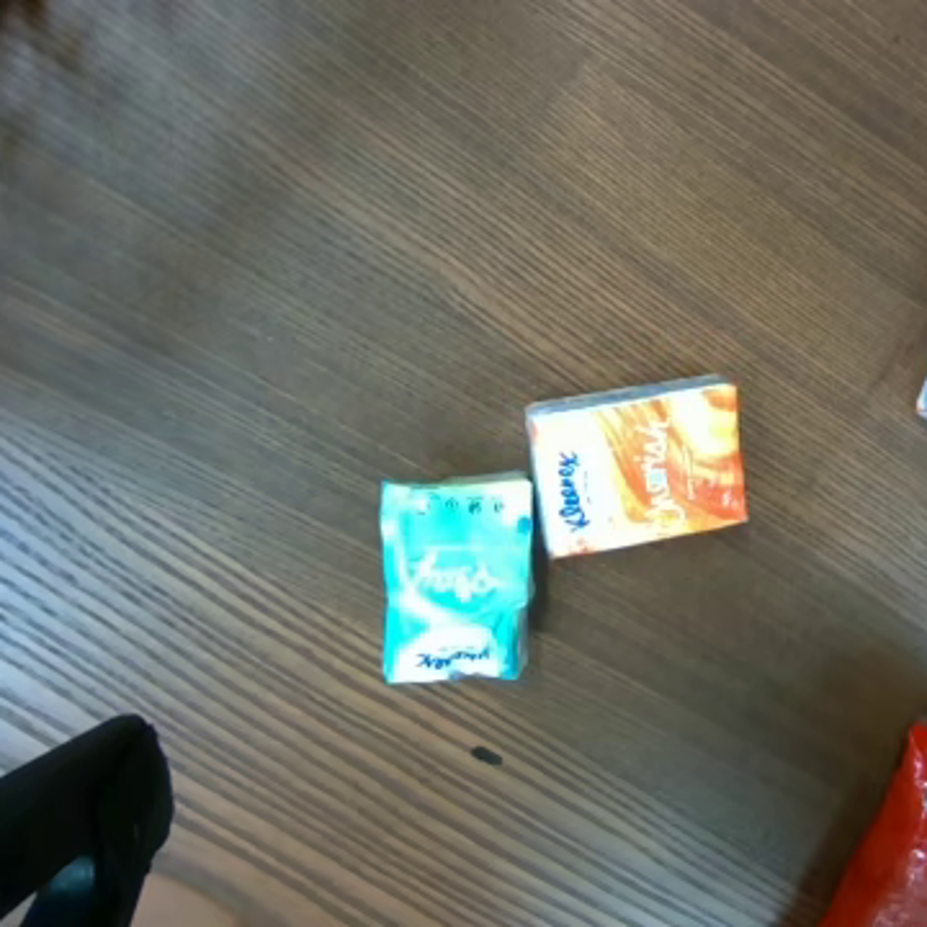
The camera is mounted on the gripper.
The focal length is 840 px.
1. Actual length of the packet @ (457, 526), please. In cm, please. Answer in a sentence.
It's about 6.7 cm long.
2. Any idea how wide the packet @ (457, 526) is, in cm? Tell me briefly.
Somewhere near 4.7 cm.
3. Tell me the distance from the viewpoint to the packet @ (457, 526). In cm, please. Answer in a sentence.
The camera is 27.5 cm from the packet @ (457, 526).
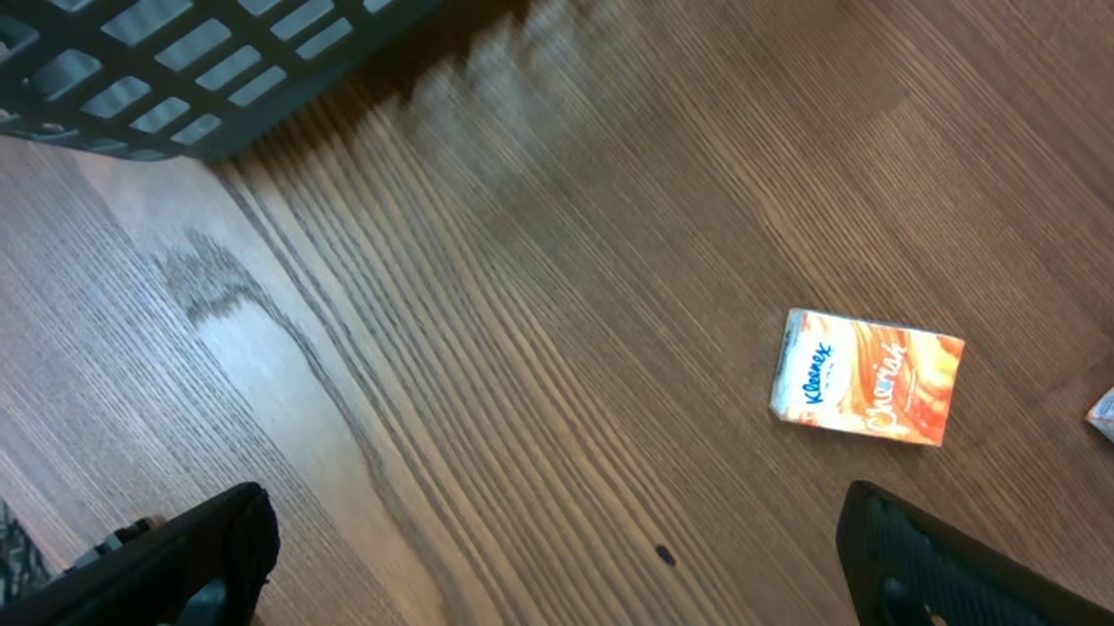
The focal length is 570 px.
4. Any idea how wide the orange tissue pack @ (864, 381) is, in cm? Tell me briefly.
Somewhere near 4.9 cm.
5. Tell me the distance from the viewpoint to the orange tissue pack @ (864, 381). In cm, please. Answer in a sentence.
The camera is 25.3 cm from the orange tissue pack @ (864, 381).
